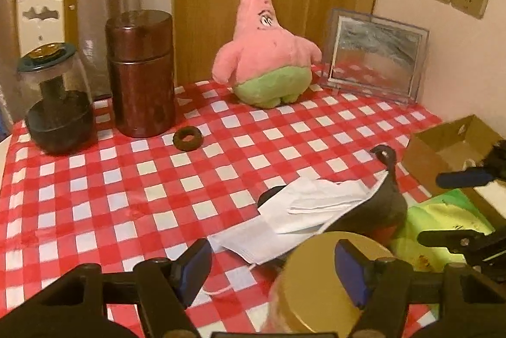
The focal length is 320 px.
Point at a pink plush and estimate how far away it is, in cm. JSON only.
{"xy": [265, 48], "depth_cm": 52.6}
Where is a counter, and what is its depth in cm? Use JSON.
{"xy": [109, 178], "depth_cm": 42.4}
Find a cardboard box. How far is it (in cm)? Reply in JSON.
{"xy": [452, 144], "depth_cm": 56.0}
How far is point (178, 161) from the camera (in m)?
0.471
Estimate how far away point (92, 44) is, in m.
1.150
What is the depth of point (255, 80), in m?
0.542
